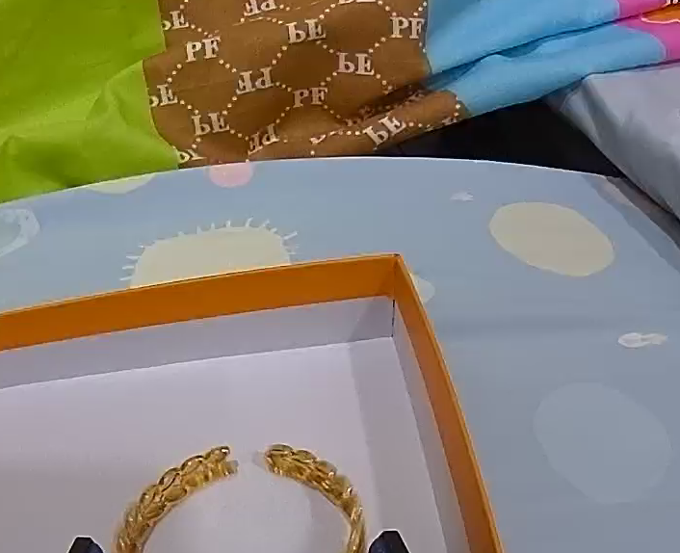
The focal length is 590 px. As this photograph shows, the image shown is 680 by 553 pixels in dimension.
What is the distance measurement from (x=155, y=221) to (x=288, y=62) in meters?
0.103

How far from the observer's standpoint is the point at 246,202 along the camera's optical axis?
0.255 metres

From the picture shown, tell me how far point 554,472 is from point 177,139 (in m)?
0.227

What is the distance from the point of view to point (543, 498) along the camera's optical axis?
14.2 cm

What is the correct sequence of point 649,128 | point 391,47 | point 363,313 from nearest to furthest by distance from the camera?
point 363,313
point 649,128
point 391,47

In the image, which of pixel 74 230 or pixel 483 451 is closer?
pixel 483 451

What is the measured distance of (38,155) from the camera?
0.891 feet

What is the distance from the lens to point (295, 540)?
134 mm

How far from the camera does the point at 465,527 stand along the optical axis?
0.116 metres

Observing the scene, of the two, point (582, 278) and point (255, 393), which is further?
point (582, 278)

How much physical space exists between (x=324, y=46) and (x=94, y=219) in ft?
0.447

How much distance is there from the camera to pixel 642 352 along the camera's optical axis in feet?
0.604

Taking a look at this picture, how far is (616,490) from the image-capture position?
143 millimetres

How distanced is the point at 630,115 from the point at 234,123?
193mm

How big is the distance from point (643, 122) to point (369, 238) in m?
0.147

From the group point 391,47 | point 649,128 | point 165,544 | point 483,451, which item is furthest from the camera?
point 391,47

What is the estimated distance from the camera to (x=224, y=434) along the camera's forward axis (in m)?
0.159

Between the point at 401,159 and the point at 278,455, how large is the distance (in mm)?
172

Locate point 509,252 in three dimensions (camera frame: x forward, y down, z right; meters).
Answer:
(0.226, -0.011, 0.066)

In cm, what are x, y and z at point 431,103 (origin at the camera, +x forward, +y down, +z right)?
(28.8, -8.7, 4.7)

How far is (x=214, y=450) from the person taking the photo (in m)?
0.154

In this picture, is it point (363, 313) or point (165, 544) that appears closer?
point (165, 544)

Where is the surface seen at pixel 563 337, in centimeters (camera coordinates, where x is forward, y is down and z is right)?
(19.0, 1.7, 7.5)
